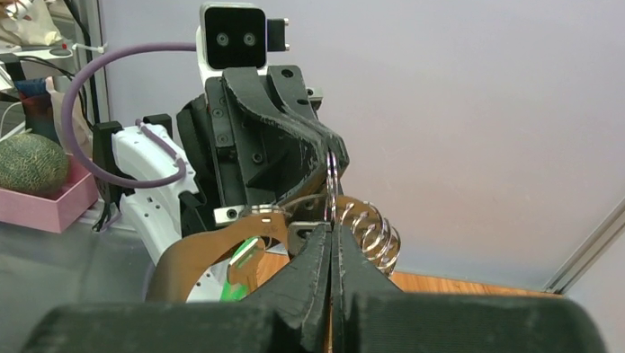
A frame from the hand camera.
3D dist the surface at <506, 26> to the surface at <339, 283> = 62.5 centimeters
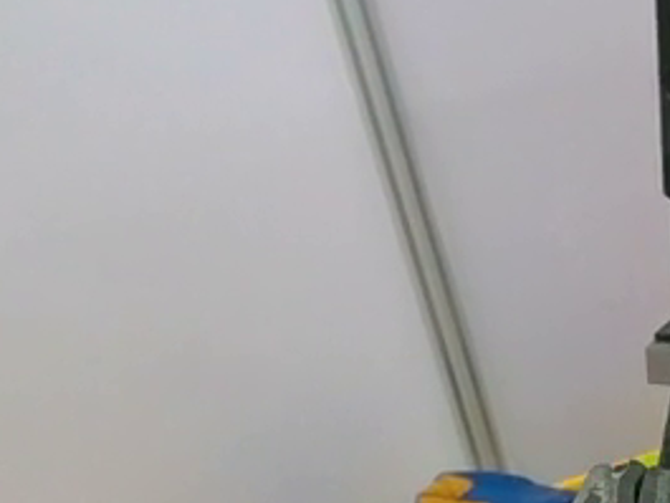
3D dist the surface at <395, 211> to the surface at <357, 420> = 21.3 centimeters
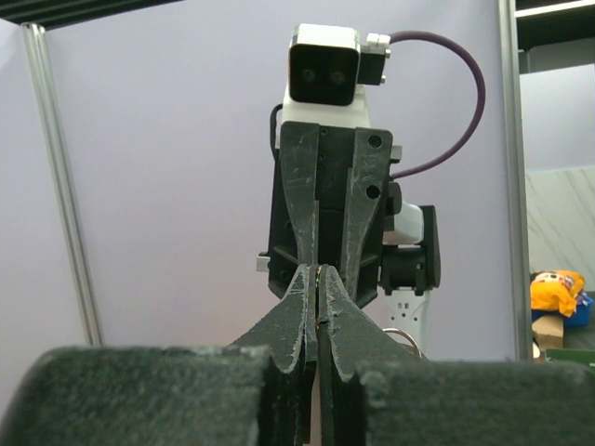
3D dist the surface at <125, 327> to the surface at <338, 43> = 100.0 centimeters
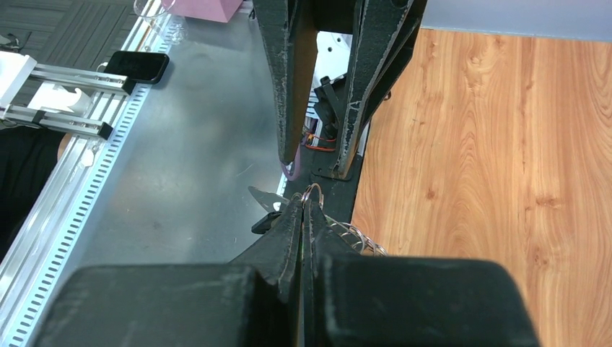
3D dist the surface at <513, 276> to the surface at <43, 54> = 270.2 centimeters
